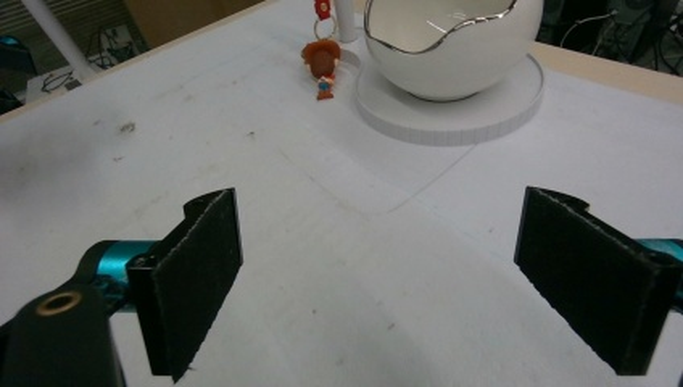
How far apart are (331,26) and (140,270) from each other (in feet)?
1.576

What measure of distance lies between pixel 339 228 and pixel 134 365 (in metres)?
0.143

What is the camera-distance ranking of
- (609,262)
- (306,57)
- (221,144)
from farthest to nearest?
(306,57) → (221,144) → (609,262)

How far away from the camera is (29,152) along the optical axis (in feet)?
1.250

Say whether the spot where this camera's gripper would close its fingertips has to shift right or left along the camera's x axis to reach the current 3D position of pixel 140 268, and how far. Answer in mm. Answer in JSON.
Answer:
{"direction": "left", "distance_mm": 44}

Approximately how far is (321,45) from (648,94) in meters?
0.297

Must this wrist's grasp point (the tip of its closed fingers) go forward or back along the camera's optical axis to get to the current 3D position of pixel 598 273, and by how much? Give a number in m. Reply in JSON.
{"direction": "back", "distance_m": 0.039}

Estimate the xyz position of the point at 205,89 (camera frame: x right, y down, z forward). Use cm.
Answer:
(-16.0, -12.2, 41.3)

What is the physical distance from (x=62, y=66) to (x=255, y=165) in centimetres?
268.6

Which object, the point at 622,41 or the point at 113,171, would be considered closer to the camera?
the point at 113,171

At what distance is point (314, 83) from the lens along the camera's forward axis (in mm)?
378

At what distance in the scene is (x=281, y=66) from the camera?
0.419 meters

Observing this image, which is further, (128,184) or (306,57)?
(306,57)

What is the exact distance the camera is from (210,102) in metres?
0.389

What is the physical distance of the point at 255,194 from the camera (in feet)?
0.901

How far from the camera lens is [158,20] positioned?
165.6 centimetres

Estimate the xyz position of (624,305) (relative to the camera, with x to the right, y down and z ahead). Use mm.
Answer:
(55, 22, 67)

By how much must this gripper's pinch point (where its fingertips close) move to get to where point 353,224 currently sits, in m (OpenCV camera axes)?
(0.000, 0.015, 0.125)

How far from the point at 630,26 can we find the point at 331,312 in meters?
1.596

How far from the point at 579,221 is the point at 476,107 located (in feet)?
0.732

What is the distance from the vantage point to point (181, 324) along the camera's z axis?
2.69 inches

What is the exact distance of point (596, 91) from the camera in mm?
291

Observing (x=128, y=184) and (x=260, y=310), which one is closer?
(x=260, y=310)

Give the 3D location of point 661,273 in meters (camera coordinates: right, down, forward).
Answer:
(0.056, 0.014, 0.061)

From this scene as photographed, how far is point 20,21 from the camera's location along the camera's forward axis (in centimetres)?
211.8

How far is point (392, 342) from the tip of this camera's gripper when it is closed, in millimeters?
100

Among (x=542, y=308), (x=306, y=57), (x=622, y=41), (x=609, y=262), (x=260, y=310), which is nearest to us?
(x=609, y=262)
